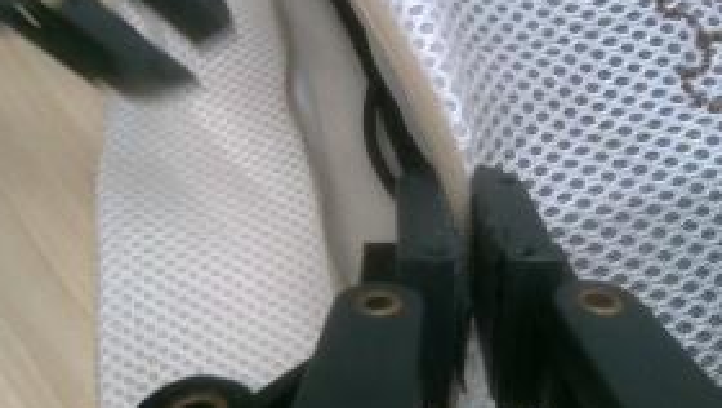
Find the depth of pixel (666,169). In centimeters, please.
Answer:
11.8 centimeters
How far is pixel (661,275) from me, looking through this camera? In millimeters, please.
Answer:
120 millimeters
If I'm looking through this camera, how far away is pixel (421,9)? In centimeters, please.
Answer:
11.0 centimeters
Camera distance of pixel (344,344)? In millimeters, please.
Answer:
64 millimeters
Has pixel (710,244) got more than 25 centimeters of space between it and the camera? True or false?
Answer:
False
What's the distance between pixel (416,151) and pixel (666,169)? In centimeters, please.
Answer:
5.6 centimeters
